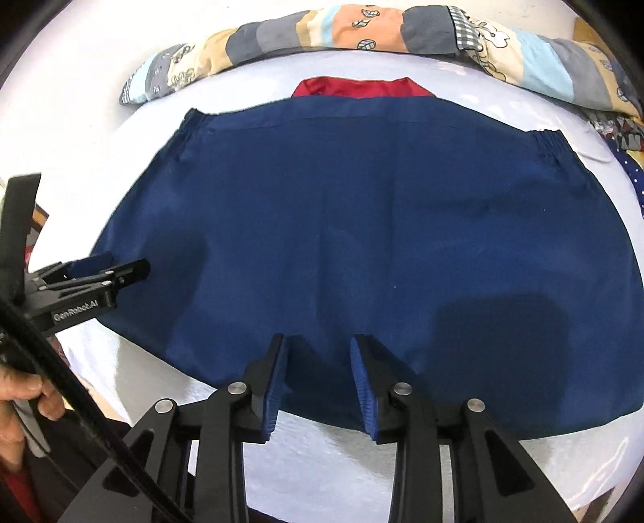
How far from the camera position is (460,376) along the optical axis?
10.3cm

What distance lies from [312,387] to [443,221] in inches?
4.90

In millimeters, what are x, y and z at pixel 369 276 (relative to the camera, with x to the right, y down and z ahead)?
(28, 0, 134)

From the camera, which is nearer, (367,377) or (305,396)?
(367,377)

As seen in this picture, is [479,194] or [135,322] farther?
[135,322]

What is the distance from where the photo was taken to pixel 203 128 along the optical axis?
0.876 feet

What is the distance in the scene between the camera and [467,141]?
0.530 ft

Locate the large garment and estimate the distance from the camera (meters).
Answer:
[362, 241], 0.143 meters

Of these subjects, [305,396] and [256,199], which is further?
[256,199]

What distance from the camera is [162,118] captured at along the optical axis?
1.433ft

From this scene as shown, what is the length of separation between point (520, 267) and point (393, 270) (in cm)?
8.6

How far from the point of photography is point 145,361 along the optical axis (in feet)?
0.50

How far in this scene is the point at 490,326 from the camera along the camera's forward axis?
108 millimetres

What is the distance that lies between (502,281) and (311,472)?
15.4 centimetres

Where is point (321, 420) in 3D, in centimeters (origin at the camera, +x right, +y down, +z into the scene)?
(0.2, 7.8, 11.9)

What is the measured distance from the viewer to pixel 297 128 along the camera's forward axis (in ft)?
0.69

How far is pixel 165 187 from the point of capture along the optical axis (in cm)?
22.5

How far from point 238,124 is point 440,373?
0.32 meters
